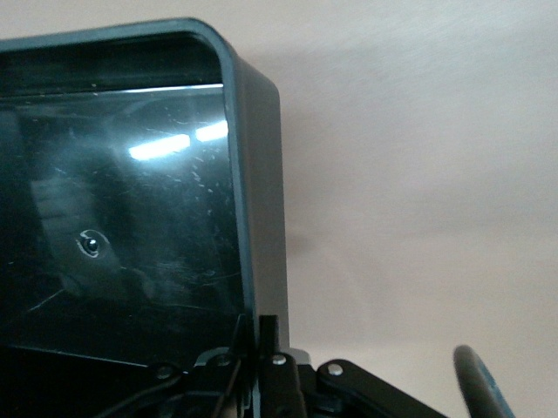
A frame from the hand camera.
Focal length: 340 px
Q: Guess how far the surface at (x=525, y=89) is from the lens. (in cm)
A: Around 23.5 cm
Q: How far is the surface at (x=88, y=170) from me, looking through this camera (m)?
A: Around 0.222 m
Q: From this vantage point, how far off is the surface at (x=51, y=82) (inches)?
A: Around 7.0 in
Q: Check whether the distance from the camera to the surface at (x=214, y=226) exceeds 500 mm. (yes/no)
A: No
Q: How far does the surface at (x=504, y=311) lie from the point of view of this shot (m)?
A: Around 0.297 m
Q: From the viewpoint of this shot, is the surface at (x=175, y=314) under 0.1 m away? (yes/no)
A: No
